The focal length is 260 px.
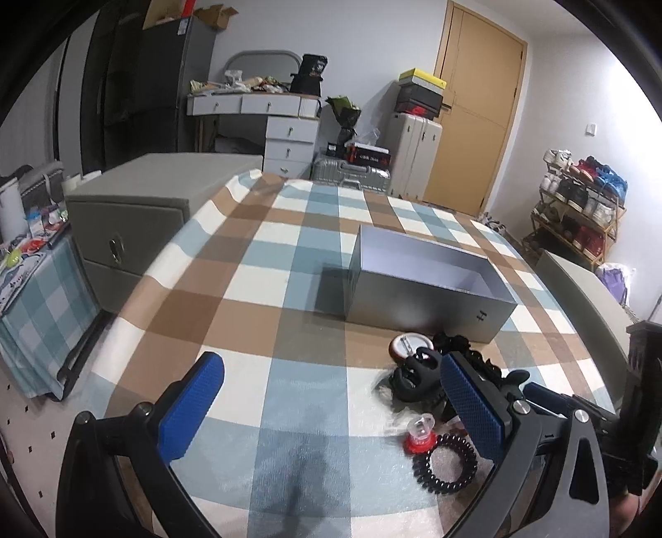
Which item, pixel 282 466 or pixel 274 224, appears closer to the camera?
pixel 282 466

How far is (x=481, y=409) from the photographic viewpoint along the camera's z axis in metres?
0.07

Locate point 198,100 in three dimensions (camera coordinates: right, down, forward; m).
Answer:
(-0.922, -1.262, 1.242)

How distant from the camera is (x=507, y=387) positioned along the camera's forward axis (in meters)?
0.17

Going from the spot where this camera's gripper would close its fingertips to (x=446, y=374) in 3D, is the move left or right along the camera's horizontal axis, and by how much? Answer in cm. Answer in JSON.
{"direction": "right", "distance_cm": 5.0}

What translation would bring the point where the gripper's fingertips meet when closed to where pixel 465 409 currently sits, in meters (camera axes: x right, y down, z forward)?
(0.051, 0.014, -0.051)

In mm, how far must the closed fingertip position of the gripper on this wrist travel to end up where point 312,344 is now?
96

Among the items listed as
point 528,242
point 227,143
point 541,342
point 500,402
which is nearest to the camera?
point 500,402

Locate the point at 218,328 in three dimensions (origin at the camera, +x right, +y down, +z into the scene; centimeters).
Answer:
(-10.3, 4.2, 21.5)

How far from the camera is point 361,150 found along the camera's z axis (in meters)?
1.34

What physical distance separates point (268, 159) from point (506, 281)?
1.64 meters

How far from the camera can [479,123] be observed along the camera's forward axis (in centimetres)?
169.7

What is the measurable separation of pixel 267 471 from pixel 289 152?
1750 mm

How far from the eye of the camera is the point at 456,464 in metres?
0.14

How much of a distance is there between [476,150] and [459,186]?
0.42 m

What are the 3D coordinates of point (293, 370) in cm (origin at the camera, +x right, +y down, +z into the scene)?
(-3.1, 7.1, 19.7)

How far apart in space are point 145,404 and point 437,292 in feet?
0.75

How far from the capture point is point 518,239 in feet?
5.83

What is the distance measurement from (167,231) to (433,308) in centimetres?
39.9

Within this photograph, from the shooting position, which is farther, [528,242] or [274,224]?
[528,242]

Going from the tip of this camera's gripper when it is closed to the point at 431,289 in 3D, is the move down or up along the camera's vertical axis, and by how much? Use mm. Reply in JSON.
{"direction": "up", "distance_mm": 29}

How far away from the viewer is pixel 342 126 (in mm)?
1670

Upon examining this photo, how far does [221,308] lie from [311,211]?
0.28 m

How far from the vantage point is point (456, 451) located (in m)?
0.15

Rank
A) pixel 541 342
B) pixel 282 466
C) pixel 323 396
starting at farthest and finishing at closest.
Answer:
pixel 541 342
pixel 323 396
pixel 282 466

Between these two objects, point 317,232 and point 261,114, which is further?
point 261,114

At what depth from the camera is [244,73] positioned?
1.42 meters
